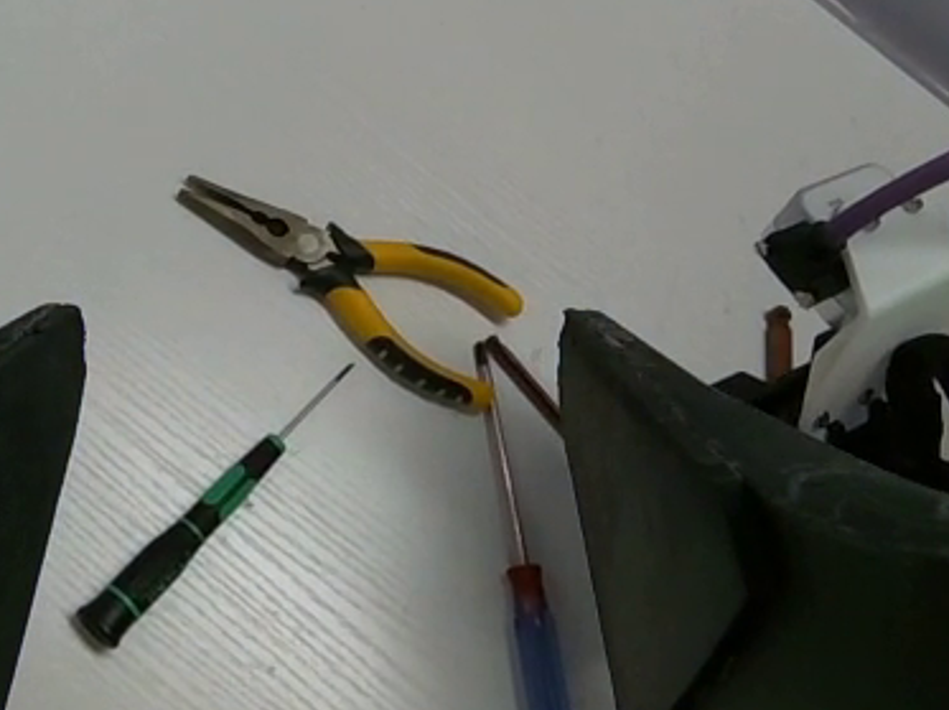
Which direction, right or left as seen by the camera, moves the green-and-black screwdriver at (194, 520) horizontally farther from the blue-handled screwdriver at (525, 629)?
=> left
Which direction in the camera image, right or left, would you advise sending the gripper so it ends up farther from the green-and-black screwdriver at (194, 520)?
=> right
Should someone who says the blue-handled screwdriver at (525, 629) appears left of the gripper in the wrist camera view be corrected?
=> yes
